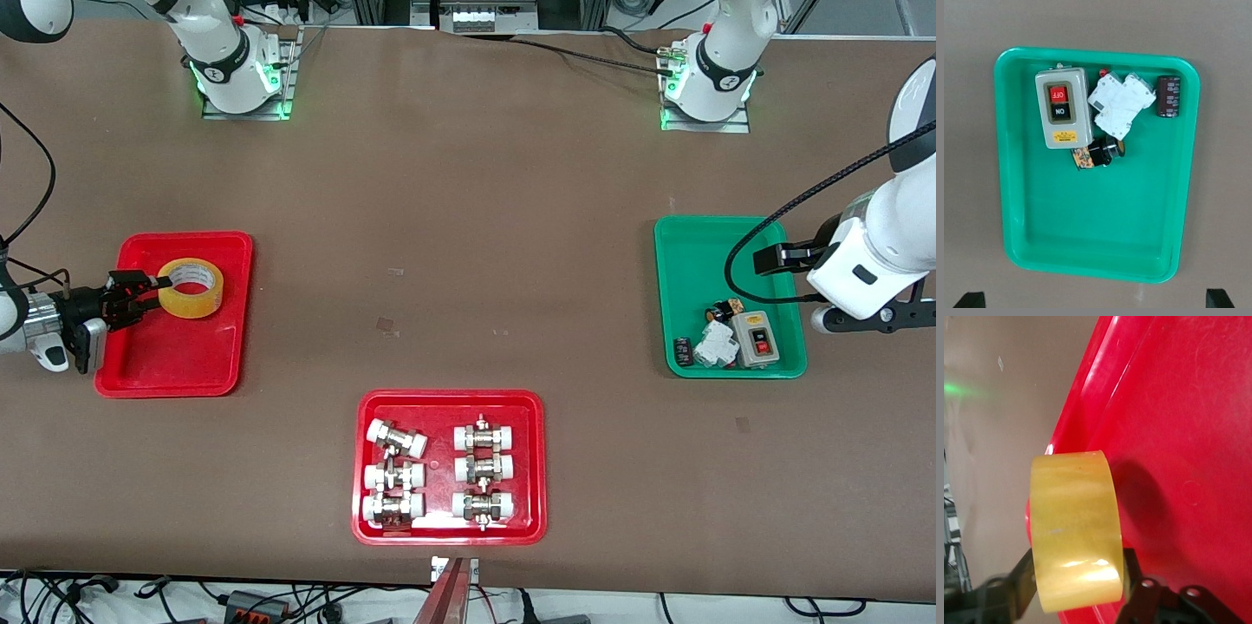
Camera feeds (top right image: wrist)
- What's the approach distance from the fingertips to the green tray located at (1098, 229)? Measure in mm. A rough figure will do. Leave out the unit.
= 401
